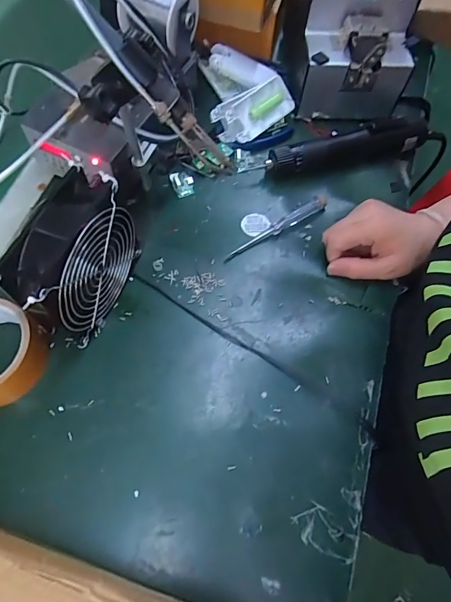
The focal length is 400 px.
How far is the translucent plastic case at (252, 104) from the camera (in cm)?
50.4
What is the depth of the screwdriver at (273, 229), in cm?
45.4
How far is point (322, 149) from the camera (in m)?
0.474
